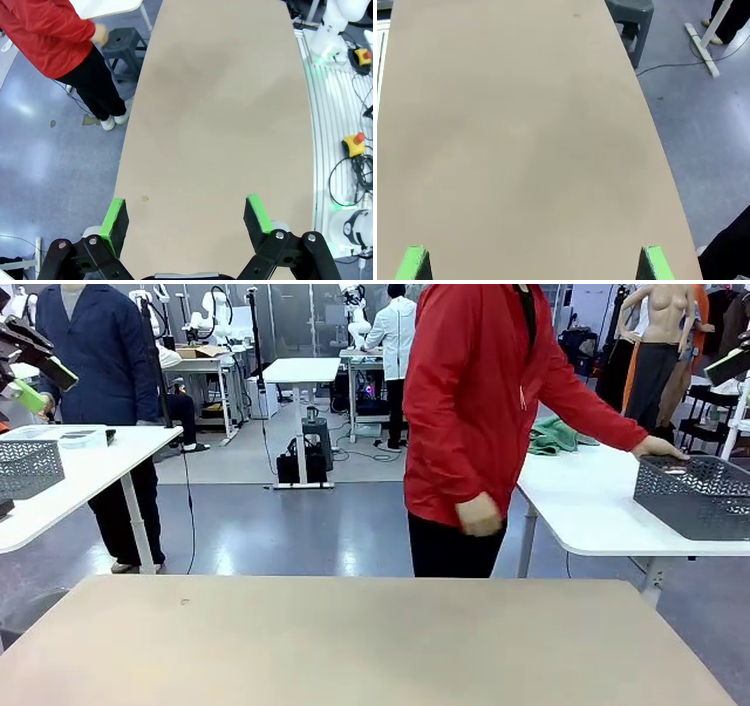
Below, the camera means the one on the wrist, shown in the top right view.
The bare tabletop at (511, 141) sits 73 cm from the camera.
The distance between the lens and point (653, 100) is 212 cm.
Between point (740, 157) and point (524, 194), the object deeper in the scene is point (740, 157).
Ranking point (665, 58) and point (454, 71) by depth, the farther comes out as point (665, 58).
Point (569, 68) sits 87 cm from the camera.
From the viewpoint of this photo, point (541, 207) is 67 cm away.
